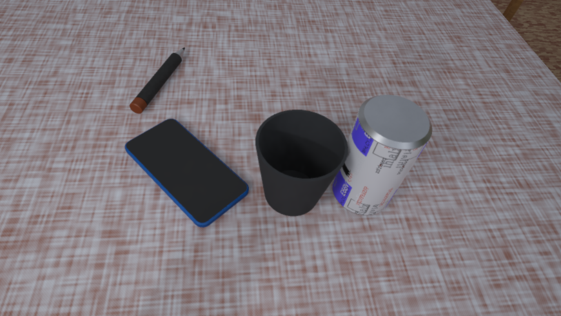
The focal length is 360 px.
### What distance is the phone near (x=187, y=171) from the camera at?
39.7cm

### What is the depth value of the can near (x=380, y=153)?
30.8cm

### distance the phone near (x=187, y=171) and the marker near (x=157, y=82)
14.9cm

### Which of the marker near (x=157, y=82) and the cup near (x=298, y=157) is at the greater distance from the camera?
The marker

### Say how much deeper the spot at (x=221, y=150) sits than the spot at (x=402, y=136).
12.8cm

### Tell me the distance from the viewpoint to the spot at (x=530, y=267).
37.3cm

